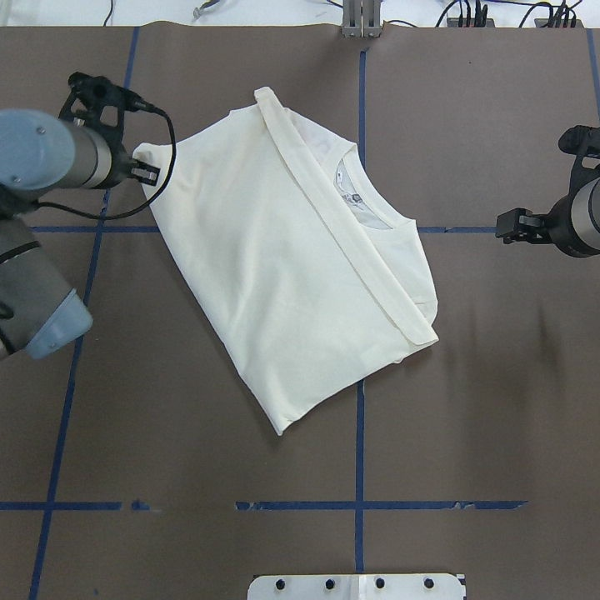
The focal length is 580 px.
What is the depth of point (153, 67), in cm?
99.1
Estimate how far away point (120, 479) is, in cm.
76.3
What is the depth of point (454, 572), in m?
0.72
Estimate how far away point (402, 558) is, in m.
0.74
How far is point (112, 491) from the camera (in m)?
0.76
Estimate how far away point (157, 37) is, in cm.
102.0
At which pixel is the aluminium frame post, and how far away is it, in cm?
(361, 18), 99.0 cm
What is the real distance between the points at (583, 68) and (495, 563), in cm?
81.7
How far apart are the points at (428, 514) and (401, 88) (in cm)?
68.1
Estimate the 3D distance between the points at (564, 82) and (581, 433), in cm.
59.7
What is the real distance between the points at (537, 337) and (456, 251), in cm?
17.7
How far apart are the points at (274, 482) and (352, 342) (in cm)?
21.2
